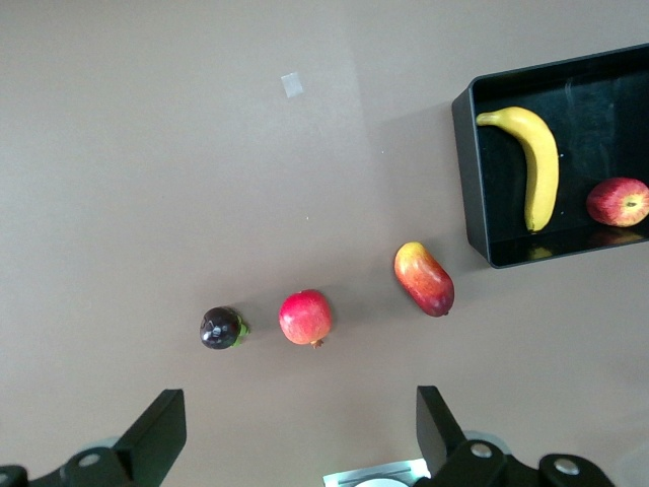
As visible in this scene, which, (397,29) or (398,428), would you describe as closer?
(397,29)

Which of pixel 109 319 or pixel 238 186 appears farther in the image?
pixel 109 319

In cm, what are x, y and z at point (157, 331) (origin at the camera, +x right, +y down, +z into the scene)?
(-27.4, 13.4, 63.1)

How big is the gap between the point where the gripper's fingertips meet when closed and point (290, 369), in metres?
0.504

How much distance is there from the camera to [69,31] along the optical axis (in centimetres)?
53.8

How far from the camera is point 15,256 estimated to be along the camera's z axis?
602 millimetres

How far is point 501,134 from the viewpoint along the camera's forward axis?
0.575m

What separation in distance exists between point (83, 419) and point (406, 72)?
762 mm

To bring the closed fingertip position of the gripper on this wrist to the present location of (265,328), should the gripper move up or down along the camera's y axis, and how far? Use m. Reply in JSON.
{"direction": "down", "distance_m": 0.067}

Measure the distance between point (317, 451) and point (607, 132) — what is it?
688mm

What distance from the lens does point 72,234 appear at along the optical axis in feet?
1.956

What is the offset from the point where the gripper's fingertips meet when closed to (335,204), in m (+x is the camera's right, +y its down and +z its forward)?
(0.022, -0.127, 0.427)

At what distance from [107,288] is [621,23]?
2.779ft

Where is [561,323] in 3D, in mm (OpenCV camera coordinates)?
(381, 123, 636)

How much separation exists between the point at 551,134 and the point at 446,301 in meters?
0.273

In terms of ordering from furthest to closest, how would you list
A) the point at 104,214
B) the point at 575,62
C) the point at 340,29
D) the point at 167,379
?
the point at 167,379
the point at 104,214
the point at 340,29
the point at 575,62

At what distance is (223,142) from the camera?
0.570 meters

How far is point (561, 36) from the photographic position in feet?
1.801

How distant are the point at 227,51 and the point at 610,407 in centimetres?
84.1

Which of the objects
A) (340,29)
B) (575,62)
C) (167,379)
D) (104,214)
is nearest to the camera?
(575,62)

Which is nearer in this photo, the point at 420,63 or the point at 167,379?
the point at 420,63

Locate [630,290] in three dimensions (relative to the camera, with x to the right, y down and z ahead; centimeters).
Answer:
(48.7, 6.9, 62.7)

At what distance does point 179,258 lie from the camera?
1.987 feet

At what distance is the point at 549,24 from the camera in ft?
1.791

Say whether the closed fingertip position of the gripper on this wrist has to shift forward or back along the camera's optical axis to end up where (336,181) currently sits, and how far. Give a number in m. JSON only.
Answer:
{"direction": "forward", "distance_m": 0.420}

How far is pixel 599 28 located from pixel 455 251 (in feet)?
1.204

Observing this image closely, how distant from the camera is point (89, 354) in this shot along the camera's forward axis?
638mm
